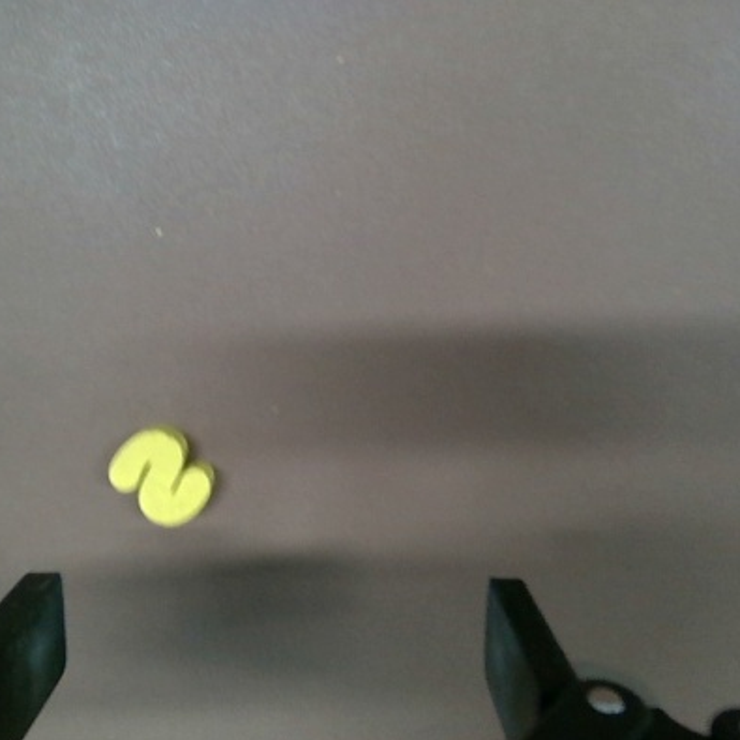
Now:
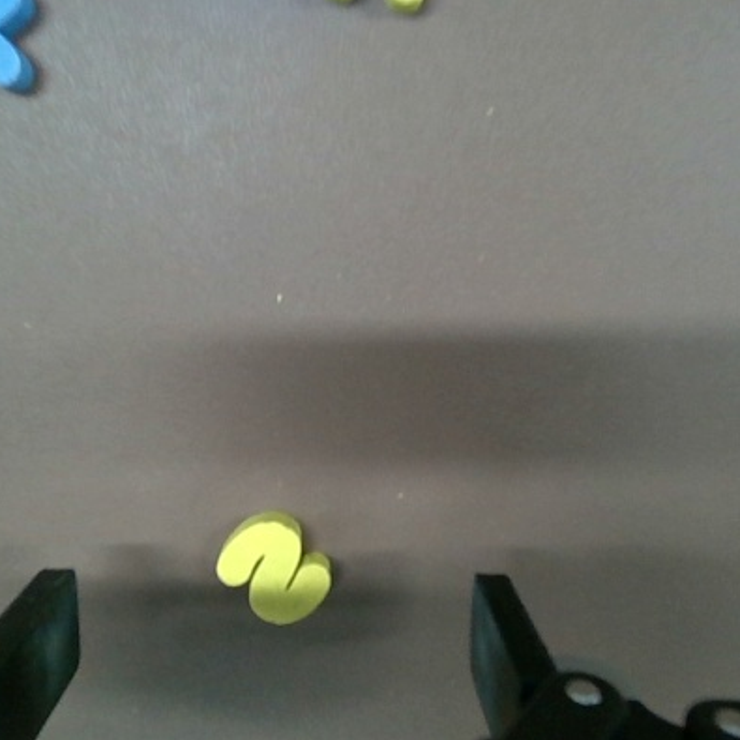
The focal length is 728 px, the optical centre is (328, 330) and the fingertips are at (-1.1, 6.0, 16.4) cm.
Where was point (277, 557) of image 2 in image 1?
[163, 464]
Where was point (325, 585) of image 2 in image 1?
[206, 490]
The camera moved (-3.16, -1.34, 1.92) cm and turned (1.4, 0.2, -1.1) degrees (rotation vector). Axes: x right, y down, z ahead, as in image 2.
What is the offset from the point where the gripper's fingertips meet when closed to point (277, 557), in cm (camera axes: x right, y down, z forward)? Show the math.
In image 1: (163, 464)
Lens distortion: small
Without the rotation = (163, 464) rotated by (-1.4, -0.2, 1.1) degrees = (157, 479)
Disparity in x = 157 - 277 = -120 px
Pixels from centre = 157 - 328 = -171 px
Depth = (focal length × move right - pixels from centre × move ahead) / disparity = (728 × (-3.16) - (-171) × 1.92) / (-120) = (-2300.48 - (-328.32)) / (-120) = -1972.16 / (-120) = 16.4 cm
Right of the camera = (x - centre x) × depth / focal length = (277 - 328) × 16.4 / 728 = -1.1 cm
Down from the camera = (y - centre y) × depth / focal length = (557 - 330) × 16.4 / 728 = 5.1 cm
From the fingertips = (right, down, depth) - fingertips = (-1.1, 5.1, 16.4) - (-1.1, 6.0, 16.4) = (0.0, -0.9, 0.0) cm
Would the fingertips close on that exact spot? yes
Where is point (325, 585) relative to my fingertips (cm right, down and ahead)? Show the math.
In image 1: (206, 490)
Lens distortion: small
Without the rotation = (206, 490) rotated by (-1.4, -0.2, 1.1) degrees = (199, 506)
Disparity in x = 199 - 325 = -126 px
Pixels from centre = 199 - 328 = -129 px
Depth = (focal length × move right - pixels from centre × move ahead) / disparity = (728 × (-3.16) - (-129) × 1.92) / (-126) = (-2300.48 - (-247.68)) / (-126) = -2052.8 / (-126) = 16.3 cm
Right of the camera = (x - centre x) × depth / focal length = (325 - 328) × 16.3 / 728 = -0.1 cm
Down from the camera = (y - centre y) × depth / focal length = (585 - 330) × 16.3 / 728 = 5.7 cm
From the fingertips = (right, down, depth) - fingertips = (-0.1, 5.7, 16.3) - (-1.1, 6.0, 16.4) = (1.0, -0.3, -0.1) cm
Would the fingertips close on that exact spot? yes
